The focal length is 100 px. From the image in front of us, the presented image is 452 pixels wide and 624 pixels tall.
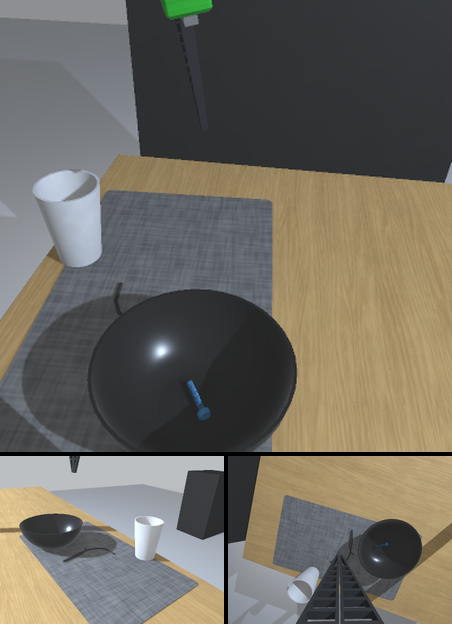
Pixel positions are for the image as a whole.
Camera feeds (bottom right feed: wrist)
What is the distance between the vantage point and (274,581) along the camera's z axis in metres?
1.280

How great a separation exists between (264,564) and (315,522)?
27.4 cm

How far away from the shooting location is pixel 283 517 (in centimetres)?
36.2

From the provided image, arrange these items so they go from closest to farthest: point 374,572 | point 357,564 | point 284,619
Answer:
1. point 374,572
2. point 357,564
3. point 284,619

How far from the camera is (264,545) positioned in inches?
15.25

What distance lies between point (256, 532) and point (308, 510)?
219 millimetres

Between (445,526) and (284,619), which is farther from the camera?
(284,619)

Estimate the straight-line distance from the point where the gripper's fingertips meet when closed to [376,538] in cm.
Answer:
24.5

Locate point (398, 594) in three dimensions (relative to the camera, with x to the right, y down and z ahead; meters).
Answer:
(0.220, 0.208, 0.384)

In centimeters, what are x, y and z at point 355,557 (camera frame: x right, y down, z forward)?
(5.8, 6.3, 36.9)

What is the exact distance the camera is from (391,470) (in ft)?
1.033

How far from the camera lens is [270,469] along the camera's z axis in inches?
13.35

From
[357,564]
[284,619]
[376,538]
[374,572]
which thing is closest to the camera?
[374,572]

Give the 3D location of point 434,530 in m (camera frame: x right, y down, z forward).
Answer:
(0.313, -0.031, 0.336)

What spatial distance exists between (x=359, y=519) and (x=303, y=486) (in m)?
0.218

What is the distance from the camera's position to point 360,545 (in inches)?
12.64

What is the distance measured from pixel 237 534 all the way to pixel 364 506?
62.3 cm

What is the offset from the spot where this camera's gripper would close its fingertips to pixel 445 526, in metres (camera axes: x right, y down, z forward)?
(0.346, -0.068, 0.192)

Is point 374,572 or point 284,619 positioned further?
point 284,619

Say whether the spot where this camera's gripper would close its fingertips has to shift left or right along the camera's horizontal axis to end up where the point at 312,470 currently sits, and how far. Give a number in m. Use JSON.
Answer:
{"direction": "left", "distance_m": 0.090}

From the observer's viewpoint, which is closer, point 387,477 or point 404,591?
point 387,477

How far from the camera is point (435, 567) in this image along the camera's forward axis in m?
0.357

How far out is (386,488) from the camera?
325mm

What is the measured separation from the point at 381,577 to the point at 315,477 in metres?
0.381

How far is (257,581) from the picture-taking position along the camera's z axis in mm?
1296

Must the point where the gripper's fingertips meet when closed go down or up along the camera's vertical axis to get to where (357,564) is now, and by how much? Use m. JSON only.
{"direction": "down", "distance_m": 0.066}

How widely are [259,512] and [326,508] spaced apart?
244 mm
